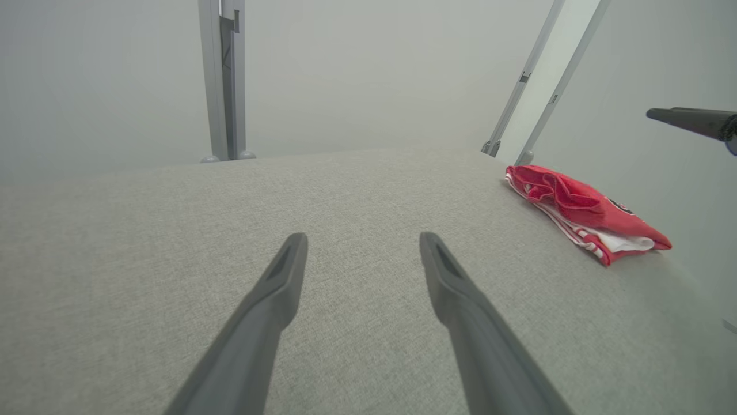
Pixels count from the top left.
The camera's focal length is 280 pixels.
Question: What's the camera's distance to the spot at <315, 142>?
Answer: 69.4 cm

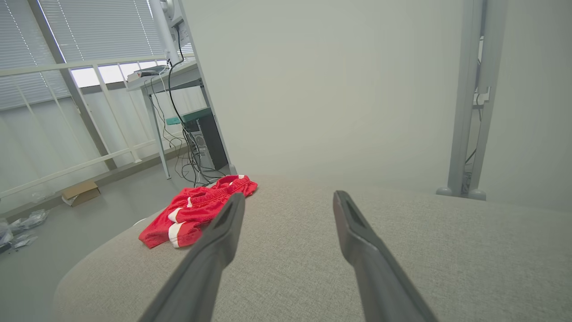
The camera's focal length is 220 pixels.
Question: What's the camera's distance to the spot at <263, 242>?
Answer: 32.5 cm

